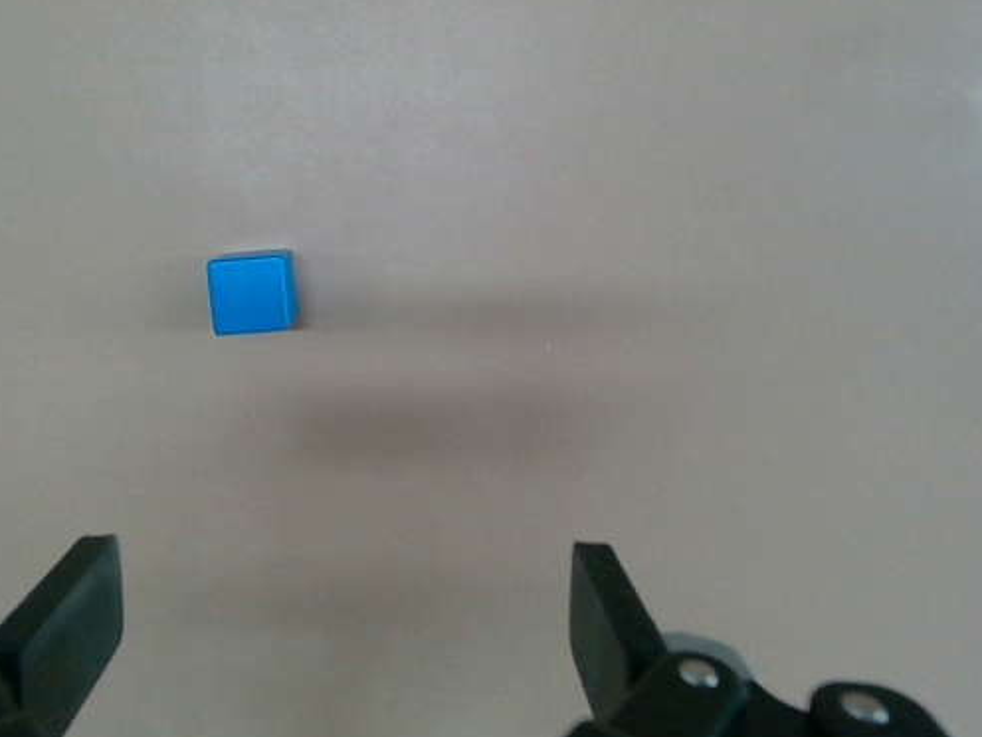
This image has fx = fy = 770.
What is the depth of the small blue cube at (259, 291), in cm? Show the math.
Real size ≈ 5.5 cm
Endpoints: (211, 297), (296, 288)
Size in the image = √((296 - 211)² + (297 - 288)²) = 85 px
Depth = focal length × real size / size in the image = 770 × 5.5 / 85 = 49.8 cm
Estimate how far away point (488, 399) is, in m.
0.560
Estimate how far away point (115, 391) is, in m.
0.552
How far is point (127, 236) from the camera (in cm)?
53.8
